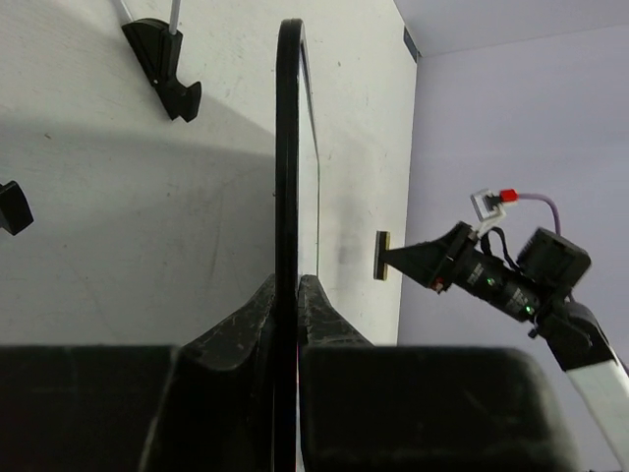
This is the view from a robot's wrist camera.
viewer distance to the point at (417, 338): 903 mm
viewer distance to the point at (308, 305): 107 mm
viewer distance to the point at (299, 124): 109 mm
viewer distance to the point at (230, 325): 93 mm
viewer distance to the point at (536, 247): 479 mm
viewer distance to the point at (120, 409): 32 mm
